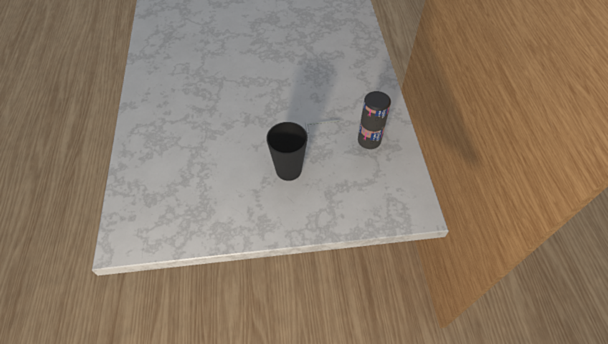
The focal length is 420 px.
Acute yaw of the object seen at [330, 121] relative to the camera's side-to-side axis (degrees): 8
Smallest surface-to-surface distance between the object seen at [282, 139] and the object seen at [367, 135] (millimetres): 128
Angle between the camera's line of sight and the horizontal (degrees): 57
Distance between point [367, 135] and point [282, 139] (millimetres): 181
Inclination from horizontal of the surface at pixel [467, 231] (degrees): 90
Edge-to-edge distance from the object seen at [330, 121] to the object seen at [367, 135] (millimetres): 57
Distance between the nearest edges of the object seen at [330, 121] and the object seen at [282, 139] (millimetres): 77
